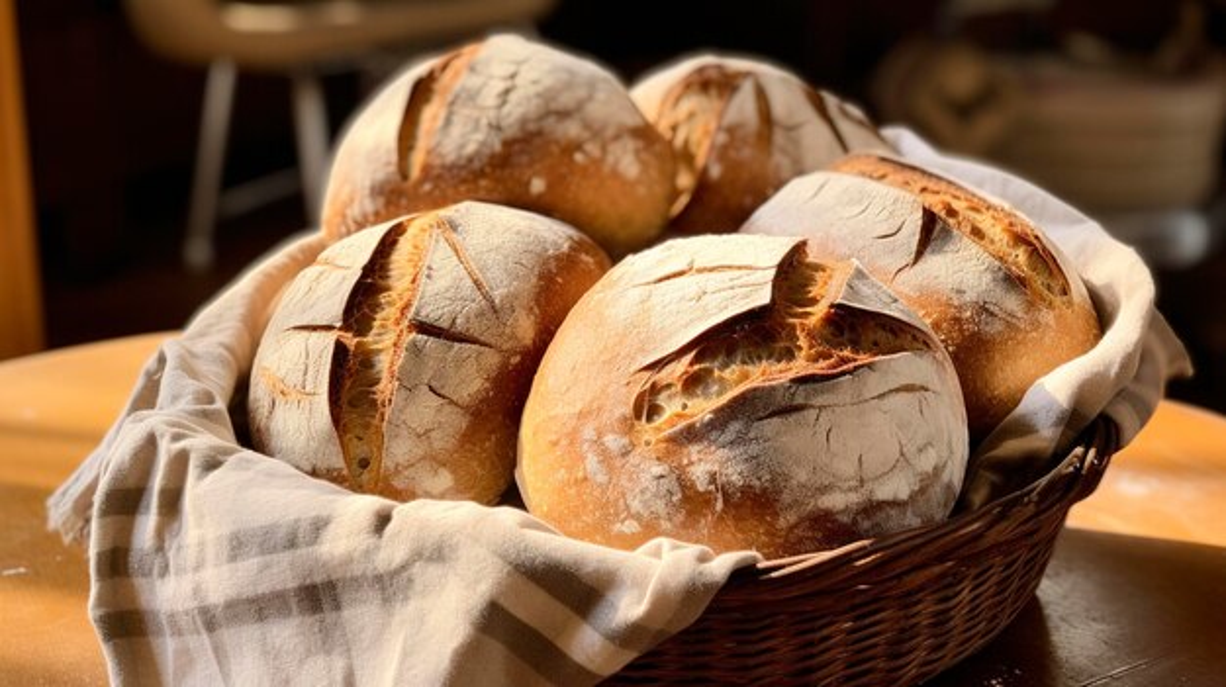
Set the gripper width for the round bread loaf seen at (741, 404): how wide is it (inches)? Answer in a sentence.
The round bread loaf seen at (741, 404) is roughly 6.5 in across.
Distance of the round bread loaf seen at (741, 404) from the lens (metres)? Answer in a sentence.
From the viewpoint of this photo, the round bread loaf seen at (741, 404) is 0.886 m away.
